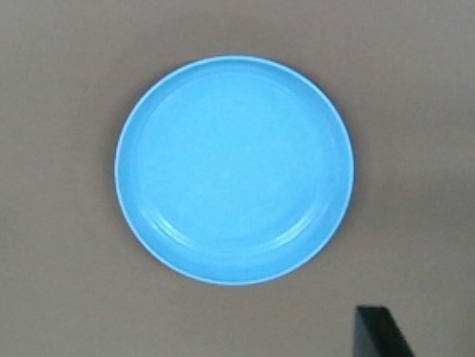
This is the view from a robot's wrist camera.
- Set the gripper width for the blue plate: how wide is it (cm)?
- roughly 20.0 cm
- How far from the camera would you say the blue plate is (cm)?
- roughly 56.6 cm
